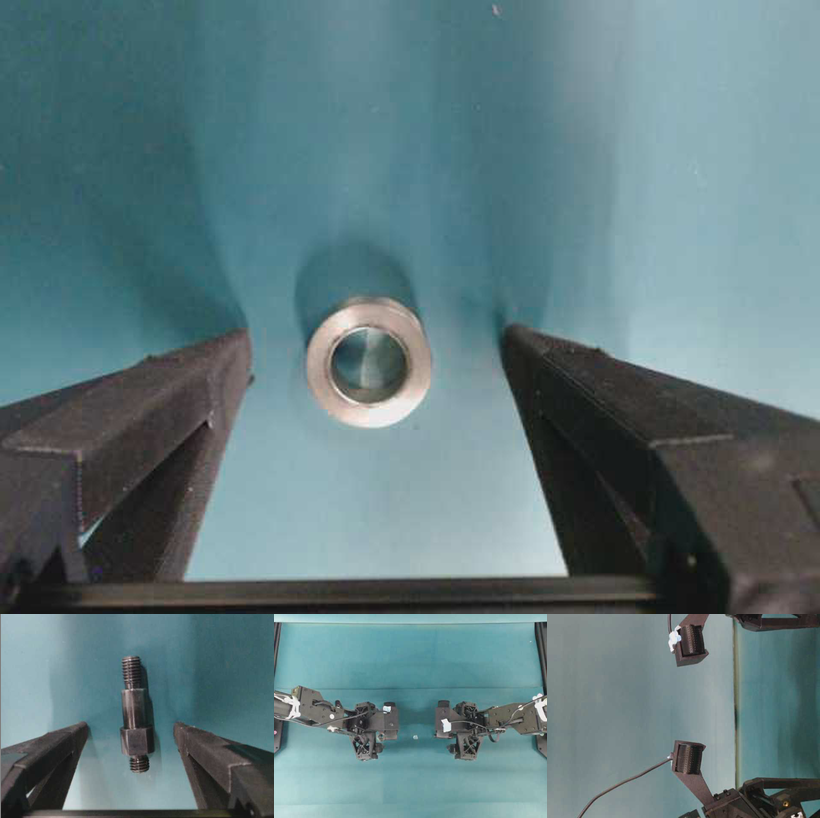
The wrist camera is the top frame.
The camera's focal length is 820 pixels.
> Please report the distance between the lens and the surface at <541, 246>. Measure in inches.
It's roughly 6.0 in from the lens.
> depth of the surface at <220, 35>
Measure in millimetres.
I'd estimate 144 mm.
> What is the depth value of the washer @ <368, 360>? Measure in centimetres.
Somewhere near 15.4 cm.
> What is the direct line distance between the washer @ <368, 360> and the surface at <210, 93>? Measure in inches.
About 2.2 in.
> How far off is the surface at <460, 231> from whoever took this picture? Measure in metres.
That's 0.150 m.
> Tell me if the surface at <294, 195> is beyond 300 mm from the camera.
No.
